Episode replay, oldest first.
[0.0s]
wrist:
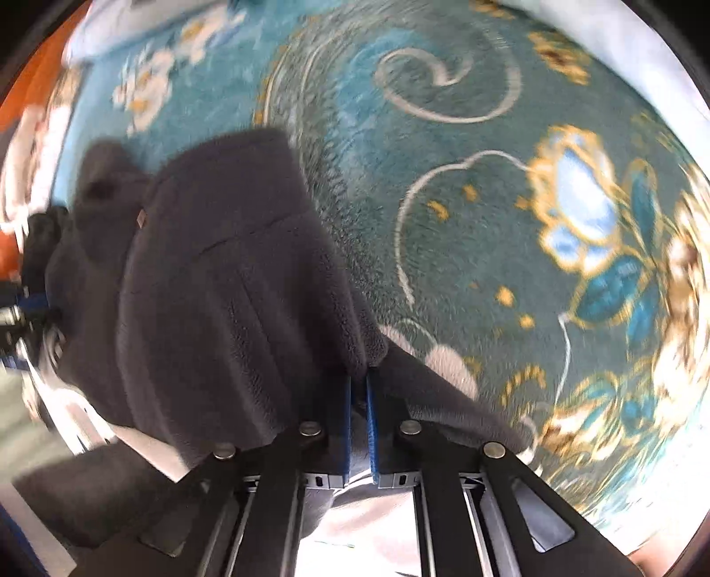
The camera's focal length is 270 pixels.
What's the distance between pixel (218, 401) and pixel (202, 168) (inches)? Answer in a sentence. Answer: Measured in 3D, the distance from pixel (218, 401) to pixel (202, 168) is 4.8 inches.
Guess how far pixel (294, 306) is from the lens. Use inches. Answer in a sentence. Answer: The camera sees pixel (294, 306) at a depth of 4.4 inches.
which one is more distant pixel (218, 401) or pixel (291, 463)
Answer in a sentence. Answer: Between pixel (218, 401) and pixel (291, 463), the one lying at greater depth is pixel (218, 401).
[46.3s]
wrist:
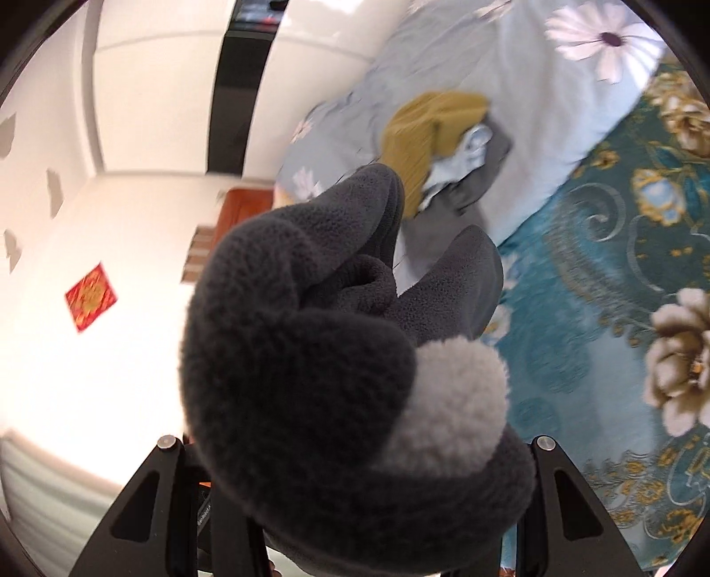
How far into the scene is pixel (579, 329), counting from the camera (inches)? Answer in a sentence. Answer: From where the picture was taken, pixel (579, 329) is about 9.2 inches away.
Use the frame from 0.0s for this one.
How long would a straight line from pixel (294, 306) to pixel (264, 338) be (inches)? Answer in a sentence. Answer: Pixel (294, 306) and pixel (264, 338) sit about 0.8 inches from each other.
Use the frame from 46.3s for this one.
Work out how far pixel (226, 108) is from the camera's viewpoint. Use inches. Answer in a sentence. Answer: Looking through the camera, pixel (226, 108) is about 47.8 inches away.
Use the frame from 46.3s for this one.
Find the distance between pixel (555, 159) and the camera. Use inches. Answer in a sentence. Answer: Measured from the camera, pixel (555, 159) is 9.7 inches away.
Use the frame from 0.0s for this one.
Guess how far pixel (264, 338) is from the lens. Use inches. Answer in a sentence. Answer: The camera sees pixel (264, 338) at a depth of 4.5 inches.
